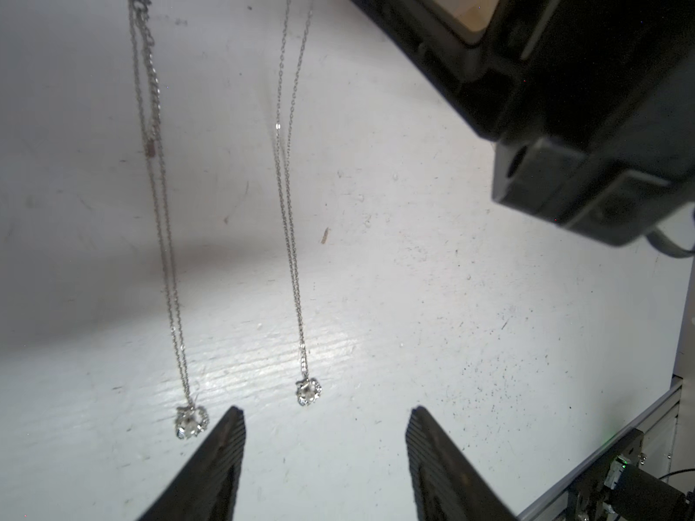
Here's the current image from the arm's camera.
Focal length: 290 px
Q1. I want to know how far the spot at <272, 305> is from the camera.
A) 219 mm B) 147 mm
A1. B)

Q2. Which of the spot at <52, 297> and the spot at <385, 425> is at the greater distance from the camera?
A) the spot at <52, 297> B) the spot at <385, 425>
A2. B)

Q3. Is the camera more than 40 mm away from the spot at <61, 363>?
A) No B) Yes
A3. B)

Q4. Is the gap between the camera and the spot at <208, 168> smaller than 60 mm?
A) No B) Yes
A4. A)

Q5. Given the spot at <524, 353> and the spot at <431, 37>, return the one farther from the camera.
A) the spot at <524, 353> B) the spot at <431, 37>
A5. A)

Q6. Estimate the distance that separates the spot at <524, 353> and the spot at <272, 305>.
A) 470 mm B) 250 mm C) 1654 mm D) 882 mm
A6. B)

